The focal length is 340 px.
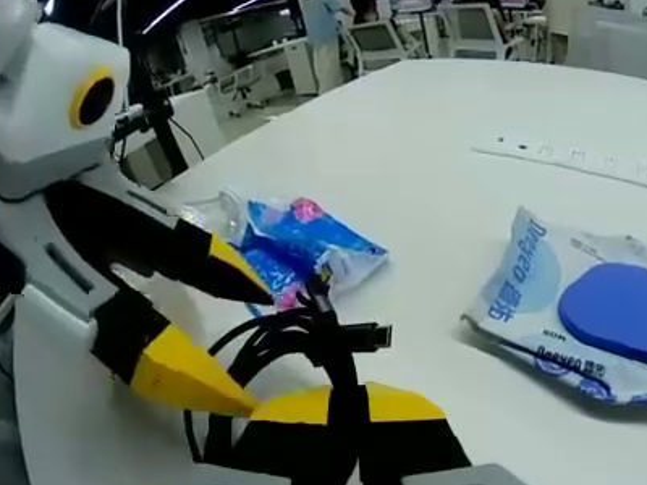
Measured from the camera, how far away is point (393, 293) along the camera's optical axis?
0.234m

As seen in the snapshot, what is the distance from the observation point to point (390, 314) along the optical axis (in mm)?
219

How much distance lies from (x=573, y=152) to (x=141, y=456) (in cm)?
50.0

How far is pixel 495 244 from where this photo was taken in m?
0.240

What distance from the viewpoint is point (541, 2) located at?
1.646 meters

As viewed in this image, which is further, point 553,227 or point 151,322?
point 553,227

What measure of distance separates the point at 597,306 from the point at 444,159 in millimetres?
259

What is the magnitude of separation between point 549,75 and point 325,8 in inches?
118.10

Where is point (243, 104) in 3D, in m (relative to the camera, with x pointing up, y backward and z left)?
(1.901, -4.345, 1.122)

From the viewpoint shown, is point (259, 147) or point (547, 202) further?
point (259, 147)

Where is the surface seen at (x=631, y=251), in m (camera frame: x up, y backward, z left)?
(-0.009, -0.167, -0.217)

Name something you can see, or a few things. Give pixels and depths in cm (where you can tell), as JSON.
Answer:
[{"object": "table", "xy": [452, 146], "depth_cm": 39.0}, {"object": "pouch", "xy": [630, 316]}, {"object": "cable", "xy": [274, 340]}]

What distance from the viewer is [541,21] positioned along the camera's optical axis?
6.487 feet

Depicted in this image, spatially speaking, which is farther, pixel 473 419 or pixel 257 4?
pixel 257 4

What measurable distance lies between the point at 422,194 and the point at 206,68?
5.675 meters

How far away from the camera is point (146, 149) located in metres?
1.674

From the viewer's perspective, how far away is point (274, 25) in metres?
4.768

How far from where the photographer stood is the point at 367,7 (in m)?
2.280
